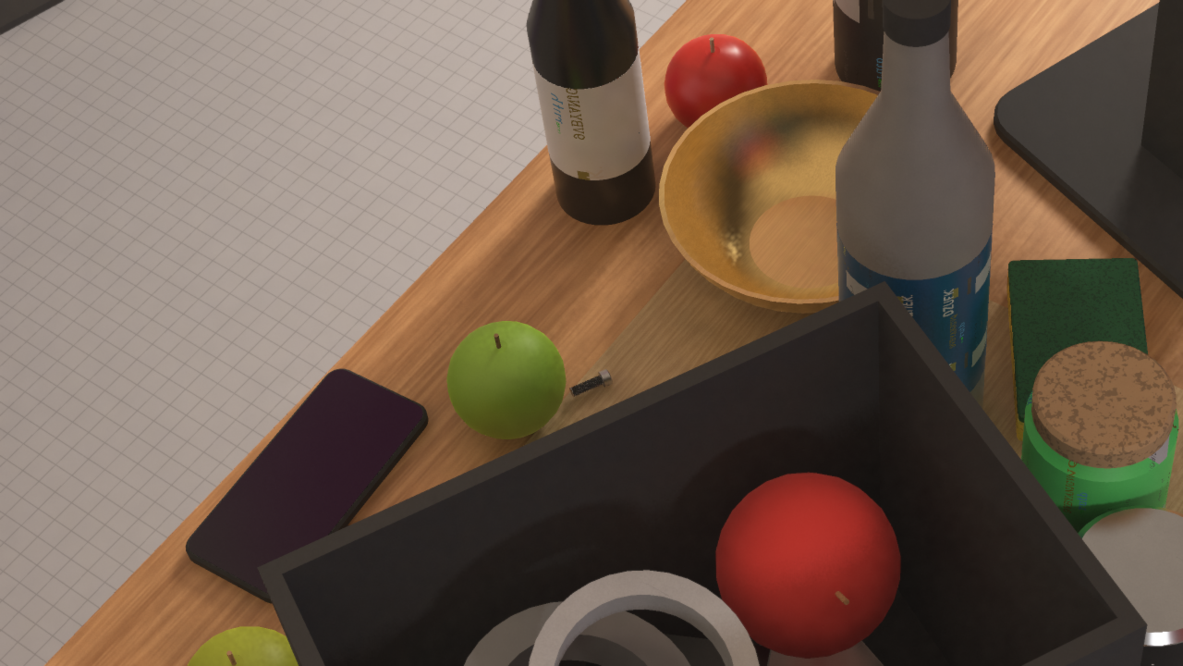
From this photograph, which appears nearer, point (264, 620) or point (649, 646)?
point (649, 646)

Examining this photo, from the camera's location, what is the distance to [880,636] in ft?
3.671

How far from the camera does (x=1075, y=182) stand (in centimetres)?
128.0

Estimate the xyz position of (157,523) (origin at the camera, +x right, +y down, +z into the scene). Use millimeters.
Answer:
(-447, 195, 2286)

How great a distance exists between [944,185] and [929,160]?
16 mm

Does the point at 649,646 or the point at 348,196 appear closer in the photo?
the point at 649,646

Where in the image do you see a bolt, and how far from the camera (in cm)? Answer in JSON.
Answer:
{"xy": [592, 383], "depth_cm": 123.2}

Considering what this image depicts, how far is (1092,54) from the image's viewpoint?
134.1cm

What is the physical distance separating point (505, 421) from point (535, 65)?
0.201 metres

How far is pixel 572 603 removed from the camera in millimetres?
929

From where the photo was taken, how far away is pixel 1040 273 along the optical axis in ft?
4.014

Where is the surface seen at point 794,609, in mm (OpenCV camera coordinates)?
(87, 118, 949)

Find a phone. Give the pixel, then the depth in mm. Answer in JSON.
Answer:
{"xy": [308, 477], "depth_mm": 1212}

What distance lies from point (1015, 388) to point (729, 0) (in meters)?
0.359

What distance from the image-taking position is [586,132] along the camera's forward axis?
124.9cm

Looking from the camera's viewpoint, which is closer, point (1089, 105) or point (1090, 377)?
point (1090, 377)

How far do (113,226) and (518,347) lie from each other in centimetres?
146.1

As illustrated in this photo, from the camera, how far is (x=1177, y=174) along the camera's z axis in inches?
50.16

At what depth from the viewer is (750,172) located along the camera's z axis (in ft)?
4.281
